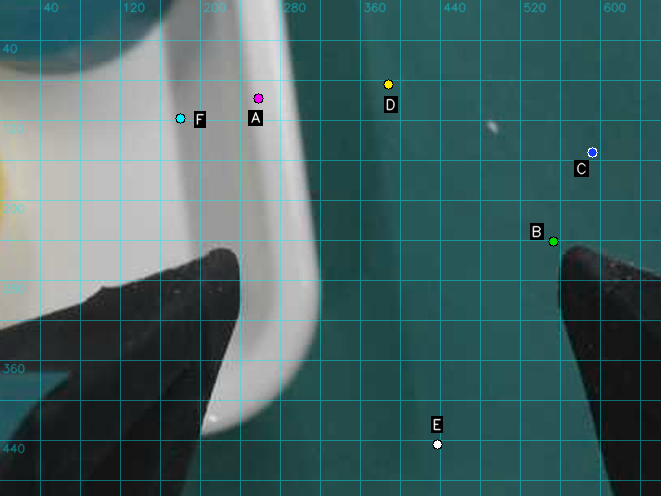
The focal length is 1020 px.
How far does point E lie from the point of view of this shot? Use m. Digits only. 0.257
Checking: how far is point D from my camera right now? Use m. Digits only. 0.264
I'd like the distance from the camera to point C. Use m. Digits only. 0.254
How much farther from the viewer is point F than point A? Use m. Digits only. 0.045
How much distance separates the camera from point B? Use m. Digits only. 0.254
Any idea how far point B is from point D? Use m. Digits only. 0.058
